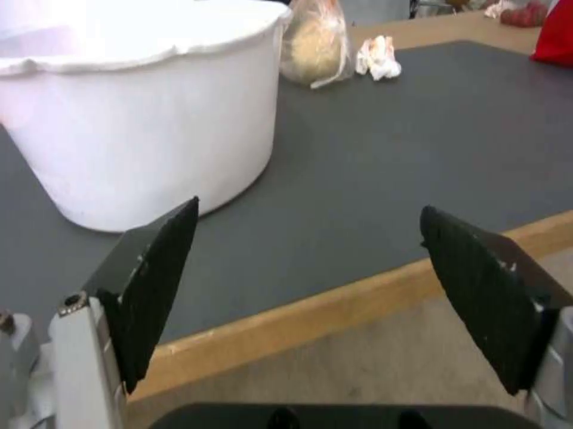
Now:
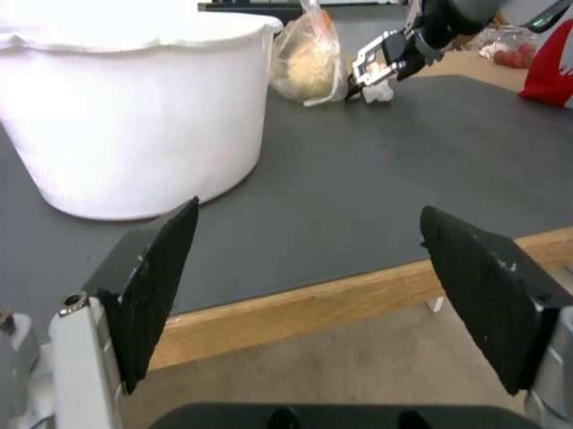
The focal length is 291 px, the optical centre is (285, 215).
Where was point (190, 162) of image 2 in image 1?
[207, 167]
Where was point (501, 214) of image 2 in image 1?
[522, 194]
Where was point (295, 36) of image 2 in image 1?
[298, 15]
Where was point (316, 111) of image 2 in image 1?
[323, 93]
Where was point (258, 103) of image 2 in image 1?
[270, 97]
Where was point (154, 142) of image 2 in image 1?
[171, 151]
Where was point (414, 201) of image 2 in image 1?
[432, 186]
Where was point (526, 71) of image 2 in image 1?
[537, 30]
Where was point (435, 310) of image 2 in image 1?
hidden
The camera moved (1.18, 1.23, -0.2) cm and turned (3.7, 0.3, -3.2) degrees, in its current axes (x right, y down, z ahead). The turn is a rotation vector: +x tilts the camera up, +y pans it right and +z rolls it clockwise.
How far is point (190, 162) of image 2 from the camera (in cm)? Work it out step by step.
In image 1: (207, 167)
Lens distortion: small, but non-square pixels can throw off triangulation
Estimated depth: about 18.9 cm
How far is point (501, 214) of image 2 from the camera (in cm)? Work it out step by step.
In image 1: (522, 194)
Lens distortion: small
With the camera's turn undone = (522, 194) rotated by (-3.7, -0.3, 3.2) degrees = (519, 226)
Parallax in x = 519 - 501 = 18 px
Pixels from centre = 519 - 285 = 234 px
Depth = (focal length * move right - pixels from centre * move ahead) / parallax = (291 * 1.18 - 234 * (-0.2)) / 18 = (343.38 - (-46.8)) / 18 = 390.18 / 18 = 21.7 cm
